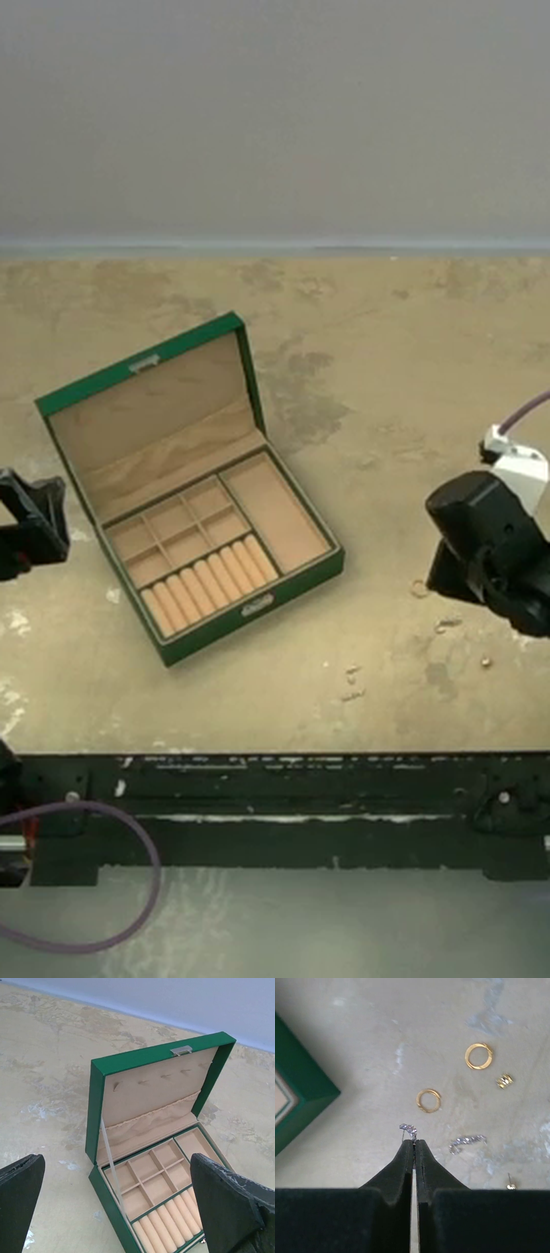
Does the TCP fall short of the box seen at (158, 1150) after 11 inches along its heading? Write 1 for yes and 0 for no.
0
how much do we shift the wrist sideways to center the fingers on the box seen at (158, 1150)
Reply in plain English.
2.3 inches right.
